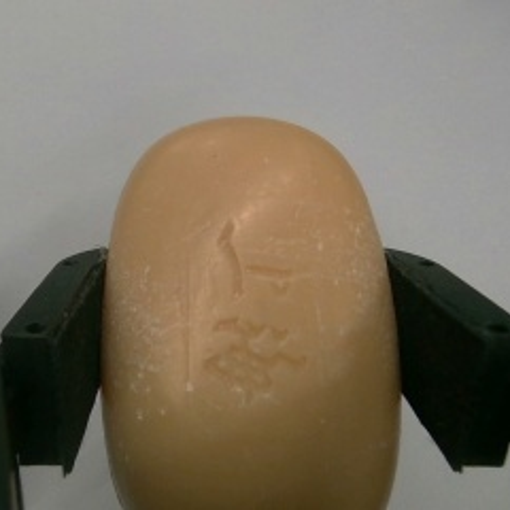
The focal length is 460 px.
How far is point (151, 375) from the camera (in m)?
0.073
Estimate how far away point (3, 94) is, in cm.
22.6
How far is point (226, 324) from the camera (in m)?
0.073
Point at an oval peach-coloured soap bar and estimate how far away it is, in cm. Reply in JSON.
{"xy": [251, 381], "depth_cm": 7.0}
